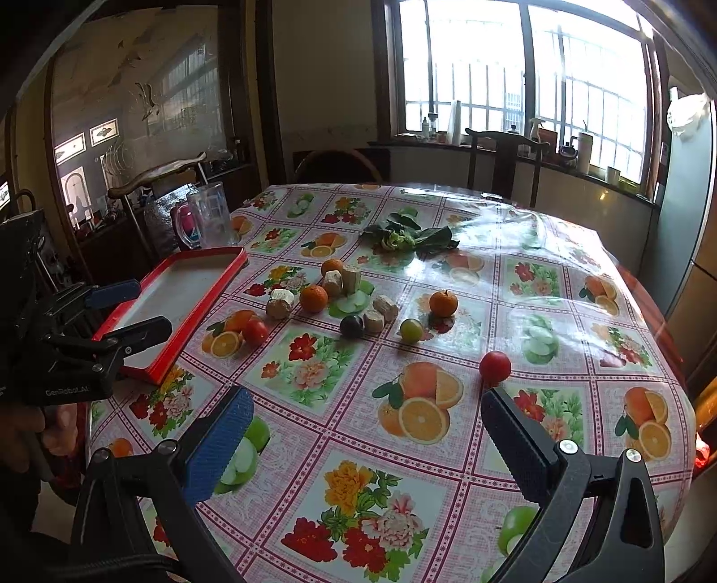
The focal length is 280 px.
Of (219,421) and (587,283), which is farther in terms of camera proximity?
(587,283)

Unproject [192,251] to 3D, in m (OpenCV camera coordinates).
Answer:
(-0.365, -0.119, 0.491)

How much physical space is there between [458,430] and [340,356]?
14.6 cm

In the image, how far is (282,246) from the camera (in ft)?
1.72

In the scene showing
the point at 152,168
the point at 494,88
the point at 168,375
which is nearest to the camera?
the point at 168,375

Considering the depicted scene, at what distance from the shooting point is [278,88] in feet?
4.80

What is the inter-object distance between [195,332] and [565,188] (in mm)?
1750

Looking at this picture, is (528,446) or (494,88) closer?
(528,446)

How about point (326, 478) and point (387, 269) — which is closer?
point (326, 478)

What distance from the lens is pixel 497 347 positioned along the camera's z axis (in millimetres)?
290

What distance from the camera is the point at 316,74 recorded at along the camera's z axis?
138.0 centimetres

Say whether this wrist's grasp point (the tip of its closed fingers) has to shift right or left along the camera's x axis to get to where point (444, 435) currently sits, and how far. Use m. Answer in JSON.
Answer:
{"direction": "right", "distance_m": 0.067}

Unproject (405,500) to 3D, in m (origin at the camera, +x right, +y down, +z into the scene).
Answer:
(0.030, 0.148, 0.174)

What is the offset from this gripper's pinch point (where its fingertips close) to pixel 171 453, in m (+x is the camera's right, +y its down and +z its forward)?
(-0.058, 0.006, -0.071)

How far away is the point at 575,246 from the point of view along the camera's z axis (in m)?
0.41

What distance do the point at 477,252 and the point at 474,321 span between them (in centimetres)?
16.7

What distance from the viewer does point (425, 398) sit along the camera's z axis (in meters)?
0.25

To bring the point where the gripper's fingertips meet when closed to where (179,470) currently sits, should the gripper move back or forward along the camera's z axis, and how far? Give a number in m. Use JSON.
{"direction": "back", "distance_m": 0.074}

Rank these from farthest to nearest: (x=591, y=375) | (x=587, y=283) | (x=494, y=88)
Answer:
(x=494, y=88) > (x=587, y=283) > (x=591, y=375)

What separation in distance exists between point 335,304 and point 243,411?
0.911 ft

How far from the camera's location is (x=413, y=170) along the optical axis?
158.2 cm

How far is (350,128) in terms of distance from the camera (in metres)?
1.60

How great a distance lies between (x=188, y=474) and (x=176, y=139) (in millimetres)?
1842

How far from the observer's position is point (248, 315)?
0.36m

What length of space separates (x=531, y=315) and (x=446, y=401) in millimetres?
184

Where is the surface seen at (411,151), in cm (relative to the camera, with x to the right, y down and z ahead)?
(28.8, -98.4, 151.6)

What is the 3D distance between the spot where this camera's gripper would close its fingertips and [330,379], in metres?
0.15
